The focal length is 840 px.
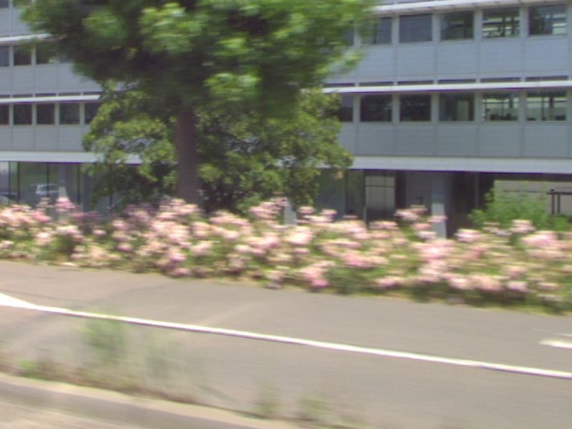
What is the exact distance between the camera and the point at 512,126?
36507 millimetres

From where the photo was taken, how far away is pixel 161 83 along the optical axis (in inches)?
365

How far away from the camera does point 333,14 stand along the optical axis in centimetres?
834

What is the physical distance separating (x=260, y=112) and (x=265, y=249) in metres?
1.66

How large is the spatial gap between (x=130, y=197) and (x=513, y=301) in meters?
24.8

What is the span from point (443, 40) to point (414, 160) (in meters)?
5.24

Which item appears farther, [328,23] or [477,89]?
[477,89]

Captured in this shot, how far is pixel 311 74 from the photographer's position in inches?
365

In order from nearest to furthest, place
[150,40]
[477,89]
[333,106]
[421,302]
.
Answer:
1. [421,302]
2. [150,40]
3. [333,106]
4. [477,89]

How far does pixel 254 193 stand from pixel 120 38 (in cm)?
1982

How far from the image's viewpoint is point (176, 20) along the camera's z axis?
7.93m

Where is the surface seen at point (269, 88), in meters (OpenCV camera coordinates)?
(-0.20, -1.37, 9.51)

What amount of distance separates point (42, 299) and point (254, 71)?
3.17 m

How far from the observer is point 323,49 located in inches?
373

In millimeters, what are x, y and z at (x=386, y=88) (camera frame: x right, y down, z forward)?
(4308, -5313, 37227)

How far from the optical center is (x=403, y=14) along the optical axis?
3798 centimetres

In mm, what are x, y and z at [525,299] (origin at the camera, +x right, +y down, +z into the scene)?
(1943, 657, 7345)

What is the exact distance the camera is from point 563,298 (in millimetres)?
7149

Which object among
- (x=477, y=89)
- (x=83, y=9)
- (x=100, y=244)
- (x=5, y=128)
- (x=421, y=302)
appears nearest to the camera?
(x=421, y=302)

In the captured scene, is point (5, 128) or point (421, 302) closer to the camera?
point (421, 302)

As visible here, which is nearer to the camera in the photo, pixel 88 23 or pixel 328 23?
pixel 328 23

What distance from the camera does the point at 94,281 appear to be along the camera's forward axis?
330 inches

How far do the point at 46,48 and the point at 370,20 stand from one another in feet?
13.9
